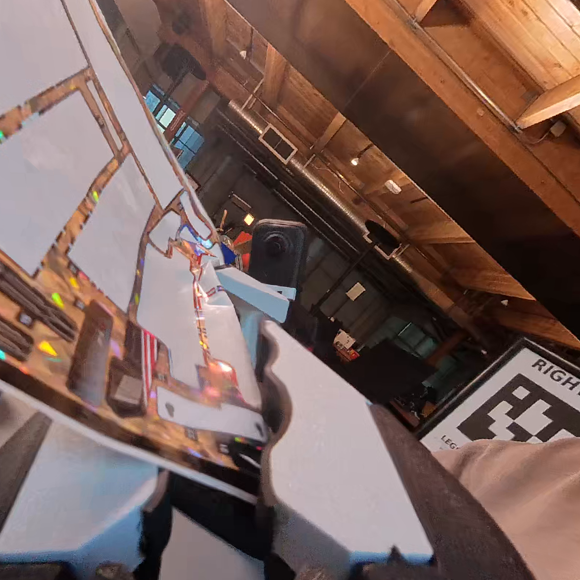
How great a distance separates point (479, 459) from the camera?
1.272 feet

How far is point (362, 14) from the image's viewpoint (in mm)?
3936

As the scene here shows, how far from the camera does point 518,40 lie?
3886 millimetres

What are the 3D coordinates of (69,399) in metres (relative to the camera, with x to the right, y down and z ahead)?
(-0.038, 0.019, 0.060)

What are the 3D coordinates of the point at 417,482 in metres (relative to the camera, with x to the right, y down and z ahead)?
(0.023, 0.037, 0.075)

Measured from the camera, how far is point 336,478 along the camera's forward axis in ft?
0.240

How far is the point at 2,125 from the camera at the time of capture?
0.078 metres

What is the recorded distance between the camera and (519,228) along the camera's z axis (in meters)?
4.398

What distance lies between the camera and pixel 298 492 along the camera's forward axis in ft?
0.225

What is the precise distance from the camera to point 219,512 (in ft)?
1.104

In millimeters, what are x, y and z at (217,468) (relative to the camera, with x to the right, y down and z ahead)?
(-16, 41, 82)

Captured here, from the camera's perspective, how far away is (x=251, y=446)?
0.316 feet
